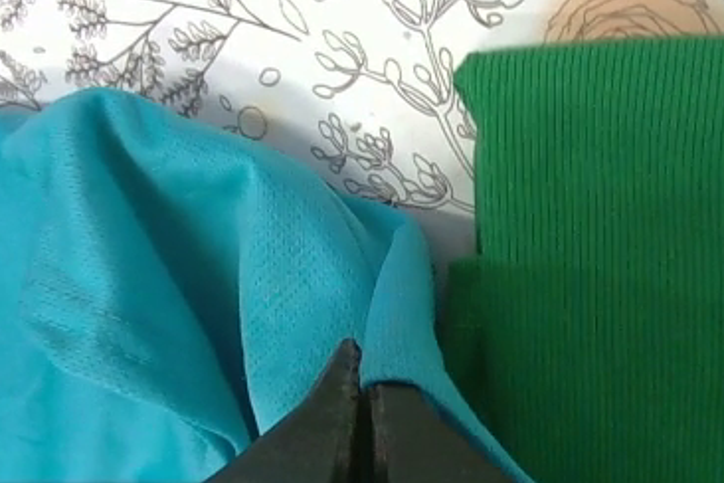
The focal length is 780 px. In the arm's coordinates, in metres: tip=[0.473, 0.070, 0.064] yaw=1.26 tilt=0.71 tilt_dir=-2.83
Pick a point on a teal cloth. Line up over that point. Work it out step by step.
Teal cloth: pixel (93, 289)
Spot straight below the gripper: (440, 293)
Error right in the image ~ -0.084 m
Error up in the image ~ -0.005 m
Image right, in the arm's axes = (cos(yaw), sin(yaw)) = (cos(1.26), sin(1.26)) = (0.306, 0.952)
Image up, in the arm's axes = (-sin(yaw), cos(yaw)) = (-0.952, 0.306)
Move = error right * image right + error up * image up = -0.084 * (0.306, 0.952) + (-0.005) * (-0.952, 0.306) = (-0.021, -0.081) m
Target = tip + move = (0.473, 0.070) + (-0.021, -0.081) = (0.452, -0.011) m
Distance to move = sqrt((-0.021)**2 + (-0.081)**2) = 0.084 m
Lined up already (within 0.02 m)? 0.084 >= 0.02, so no
